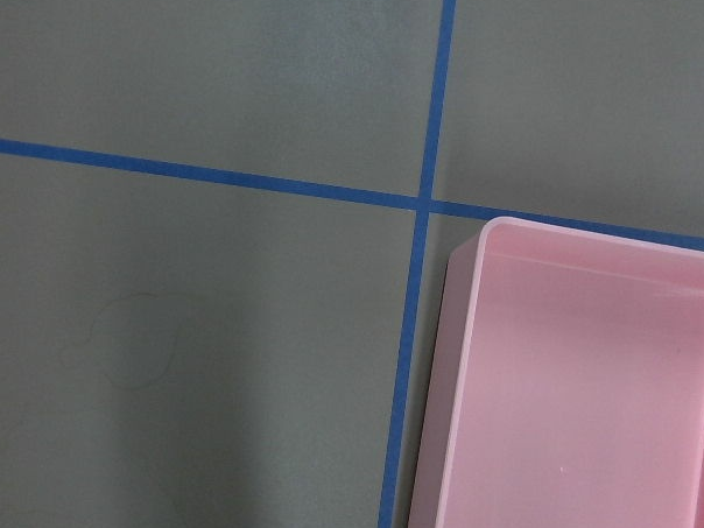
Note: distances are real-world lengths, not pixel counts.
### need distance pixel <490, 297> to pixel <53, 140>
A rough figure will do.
Estimated: 35cm.

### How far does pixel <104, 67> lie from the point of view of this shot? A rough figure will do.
Estimated at 40cm.

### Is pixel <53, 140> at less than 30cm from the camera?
No

